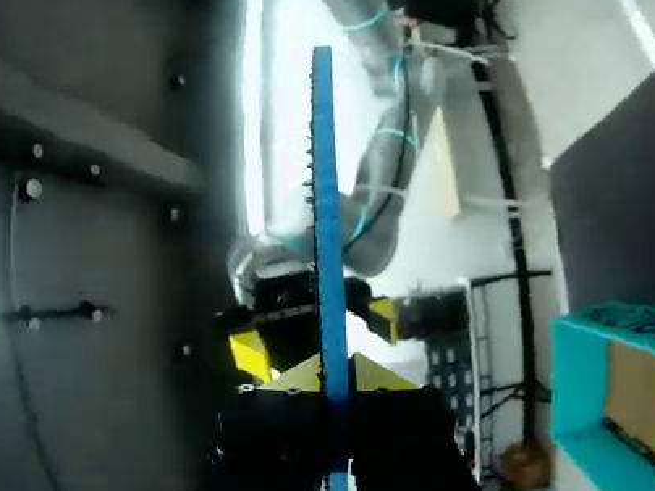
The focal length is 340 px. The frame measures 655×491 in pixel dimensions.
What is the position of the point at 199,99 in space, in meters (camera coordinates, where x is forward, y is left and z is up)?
(3.315, 1.418, 1.580)

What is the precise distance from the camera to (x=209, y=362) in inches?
123.57

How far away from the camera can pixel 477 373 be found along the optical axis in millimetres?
2504

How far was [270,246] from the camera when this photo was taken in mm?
412

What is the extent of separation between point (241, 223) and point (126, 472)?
2.42 meters

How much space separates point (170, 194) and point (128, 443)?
7.181 ft

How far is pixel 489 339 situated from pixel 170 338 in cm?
292.8

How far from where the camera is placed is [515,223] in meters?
2.88

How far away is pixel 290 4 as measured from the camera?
11.442 feet

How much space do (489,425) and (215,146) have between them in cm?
394.2

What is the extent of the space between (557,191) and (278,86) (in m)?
3.25

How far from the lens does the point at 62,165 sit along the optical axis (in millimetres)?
1672

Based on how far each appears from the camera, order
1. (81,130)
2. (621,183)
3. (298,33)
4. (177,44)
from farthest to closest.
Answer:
1. (298,33)
2. (177,44)
3. (81,130)
4. (621,183)

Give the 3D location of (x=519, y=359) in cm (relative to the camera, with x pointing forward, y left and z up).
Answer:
(280.6, -184.3, -113.5)

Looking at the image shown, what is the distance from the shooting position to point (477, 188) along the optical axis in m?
3.01

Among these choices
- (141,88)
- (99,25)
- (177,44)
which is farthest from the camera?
(177,44)

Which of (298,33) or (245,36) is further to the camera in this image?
(298,33)

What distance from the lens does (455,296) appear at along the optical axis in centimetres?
259.0

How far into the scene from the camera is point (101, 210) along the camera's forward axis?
2157 mm

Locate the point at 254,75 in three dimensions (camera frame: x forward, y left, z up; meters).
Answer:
(3.244, 0.789, 1.793)

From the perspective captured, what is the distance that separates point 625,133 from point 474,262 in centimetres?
264.8

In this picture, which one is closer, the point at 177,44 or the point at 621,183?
the point at 621,183
